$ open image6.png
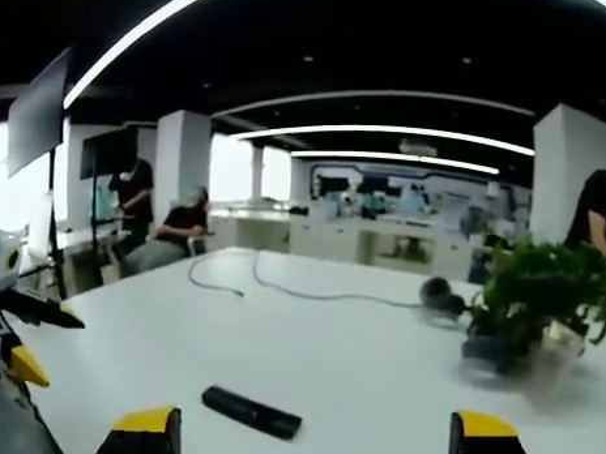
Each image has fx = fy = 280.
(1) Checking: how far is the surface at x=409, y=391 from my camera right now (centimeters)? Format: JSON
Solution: {"value_cm": 36.0}
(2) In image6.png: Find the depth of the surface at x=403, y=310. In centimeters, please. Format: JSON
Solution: {"value_cm": 68.5}
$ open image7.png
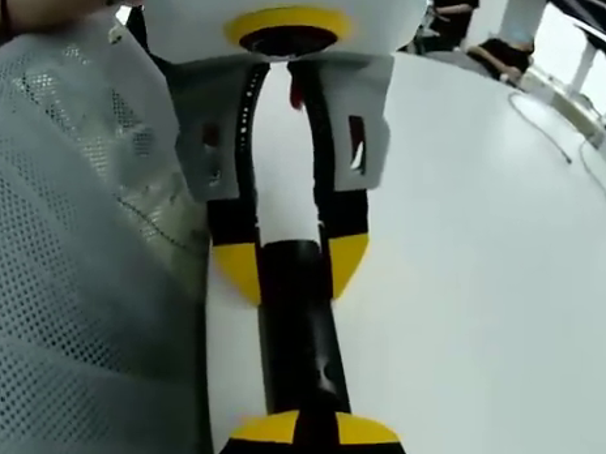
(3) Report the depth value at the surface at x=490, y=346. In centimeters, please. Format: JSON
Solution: {"value_cm": 14.2}
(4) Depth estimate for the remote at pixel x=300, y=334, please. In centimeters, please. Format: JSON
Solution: {"value_cm": 13.5}
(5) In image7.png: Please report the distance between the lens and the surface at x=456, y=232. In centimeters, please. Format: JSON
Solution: {"value_cm": 20.4}
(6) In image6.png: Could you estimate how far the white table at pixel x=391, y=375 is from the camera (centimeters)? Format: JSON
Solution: {"value_cm": 40.6}
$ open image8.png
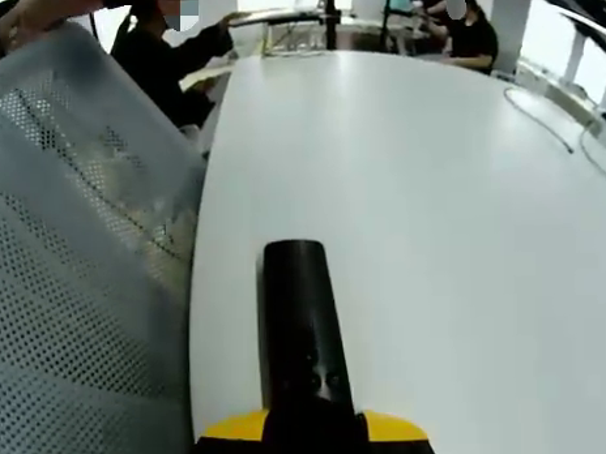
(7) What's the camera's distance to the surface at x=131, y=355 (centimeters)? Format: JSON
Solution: {"value_cm": 11.7}
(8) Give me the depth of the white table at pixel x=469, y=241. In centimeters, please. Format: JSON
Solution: {"value_cm": 18.2}
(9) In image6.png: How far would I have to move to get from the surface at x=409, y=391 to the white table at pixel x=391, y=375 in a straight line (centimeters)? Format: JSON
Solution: {"value_cm": 5.0}
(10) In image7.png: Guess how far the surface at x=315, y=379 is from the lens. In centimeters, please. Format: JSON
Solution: {"value_cm": 11.9}
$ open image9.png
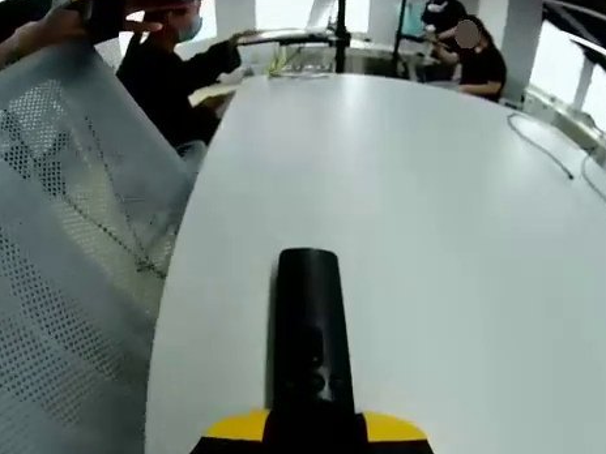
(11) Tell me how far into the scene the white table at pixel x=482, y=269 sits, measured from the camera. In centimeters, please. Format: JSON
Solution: {"value_cm": 17.8}
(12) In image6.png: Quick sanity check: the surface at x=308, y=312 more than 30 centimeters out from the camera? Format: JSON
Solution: {"value": true}
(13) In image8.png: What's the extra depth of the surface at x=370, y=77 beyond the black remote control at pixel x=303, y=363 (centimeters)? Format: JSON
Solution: {"value_cm": 33.3}
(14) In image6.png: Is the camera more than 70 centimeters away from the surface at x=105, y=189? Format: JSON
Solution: {"value": true}
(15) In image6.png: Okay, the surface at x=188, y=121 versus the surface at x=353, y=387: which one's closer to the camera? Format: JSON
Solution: {"value": "surface at x=353, y=387"}
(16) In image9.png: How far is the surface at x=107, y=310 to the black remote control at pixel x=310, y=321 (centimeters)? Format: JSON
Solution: {"value_cm": 12.8}
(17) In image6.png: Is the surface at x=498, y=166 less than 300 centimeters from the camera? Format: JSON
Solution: {"value": false}
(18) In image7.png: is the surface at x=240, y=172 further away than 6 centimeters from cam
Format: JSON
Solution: {"value": true}
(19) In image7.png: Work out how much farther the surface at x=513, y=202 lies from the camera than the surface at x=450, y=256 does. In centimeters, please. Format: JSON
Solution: {"value_cm": 5.1}
